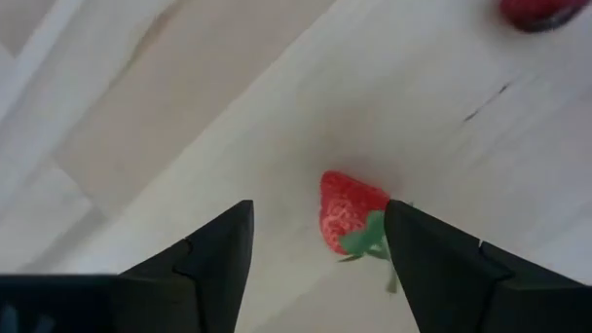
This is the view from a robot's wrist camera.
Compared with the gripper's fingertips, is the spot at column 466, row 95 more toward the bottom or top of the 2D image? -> top
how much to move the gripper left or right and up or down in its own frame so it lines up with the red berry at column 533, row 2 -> right by 3.4 inches; up by 2.8 inches
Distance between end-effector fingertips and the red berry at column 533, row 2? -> 4.7 inches
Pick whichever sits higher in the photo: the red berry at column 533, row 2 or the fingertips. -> the red berry at column 533, row 2
